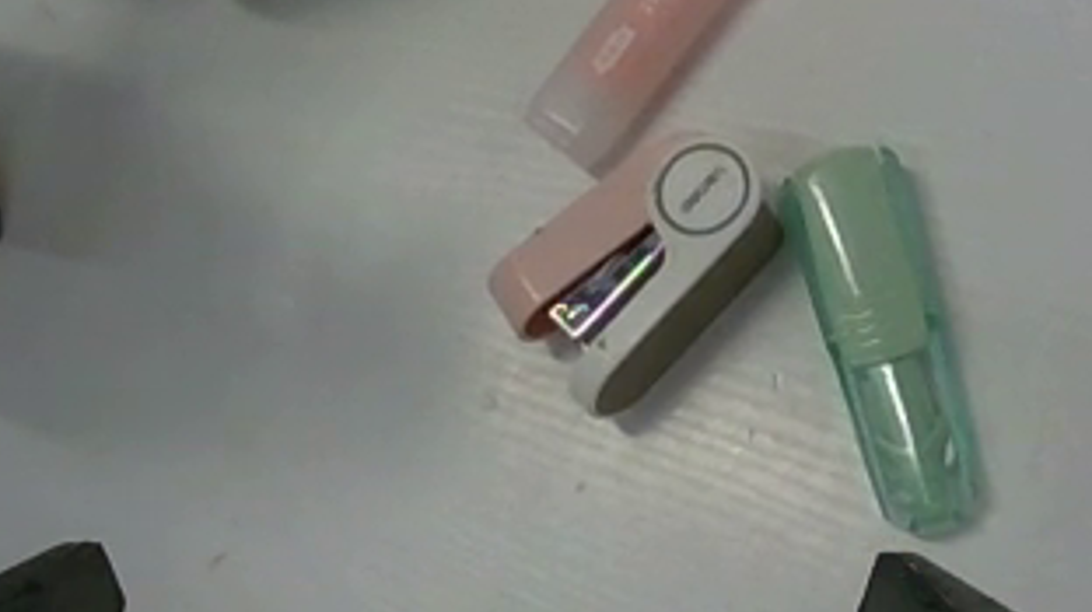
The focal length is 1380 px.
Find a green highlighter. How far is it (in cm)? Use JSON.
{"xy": [848, 208], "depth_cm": 29.6}
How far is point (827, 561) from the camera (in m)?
0.298
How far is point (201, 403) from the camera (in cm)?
36.3
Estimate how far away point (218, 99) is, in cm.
37.9
